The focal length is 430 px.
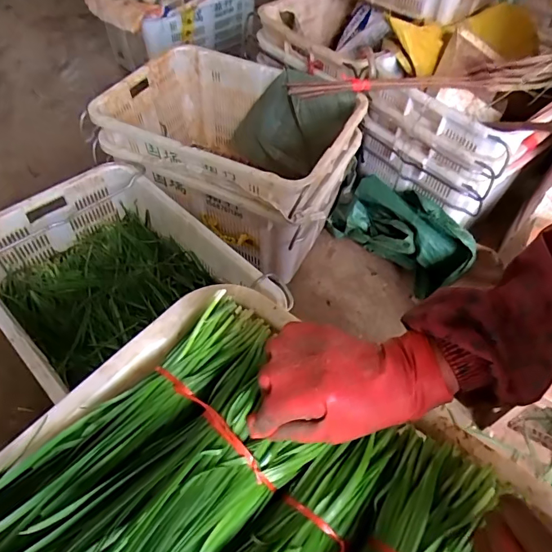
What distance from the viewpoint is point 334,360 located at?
318 mm

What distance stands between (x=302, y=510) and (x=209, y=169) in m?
0.857

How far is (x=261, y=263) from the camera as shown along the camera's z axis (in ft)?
4.176

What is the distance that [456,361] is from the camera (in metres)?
0.312

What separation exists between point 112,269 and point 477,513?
988 millimetres

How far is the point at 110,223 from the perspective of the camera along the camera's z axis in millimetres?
1181

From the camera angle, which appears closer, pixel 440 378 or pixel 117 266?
pixel 440 378

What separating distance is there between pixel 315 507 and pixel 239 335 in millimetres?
164

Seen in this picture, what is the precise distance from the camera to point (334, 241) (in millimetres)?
1459

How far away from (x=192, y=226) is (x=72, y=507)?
760 millimetres

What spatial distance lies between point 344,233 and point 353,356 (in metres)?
1.152

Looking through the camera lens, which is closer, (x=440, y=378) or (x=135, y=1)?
(x=440, y=378)

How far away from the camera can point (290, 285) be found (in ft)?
4.407

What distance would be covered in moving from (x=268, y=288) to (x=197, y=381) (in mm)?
524

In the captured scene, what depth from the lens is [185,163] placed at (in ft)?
3.533

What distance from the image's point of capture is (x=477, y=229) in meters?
1.622

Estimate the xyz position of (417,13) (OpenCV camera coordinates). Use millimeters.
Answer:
(428, -795, 1311)

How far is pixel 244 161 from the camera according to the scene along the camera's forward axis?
1.444m

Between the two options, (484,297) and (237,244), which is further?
(237,244)

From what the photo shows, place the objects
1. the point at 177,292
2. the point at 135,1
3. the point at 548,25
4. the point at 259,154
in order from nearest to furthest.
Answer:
the point at 177,292
the point at 259,154
the point at 135,1
the point at 548,25

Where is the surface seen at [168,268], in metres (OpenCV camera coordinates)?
(-0.279, -0.020, 1.123)

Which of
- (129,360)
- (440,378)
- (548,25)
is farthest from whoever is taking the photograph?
(548,25)

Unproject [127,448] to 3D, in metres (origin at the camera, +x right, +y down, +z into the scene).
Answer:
(-0.124, 0.144, 0.360)
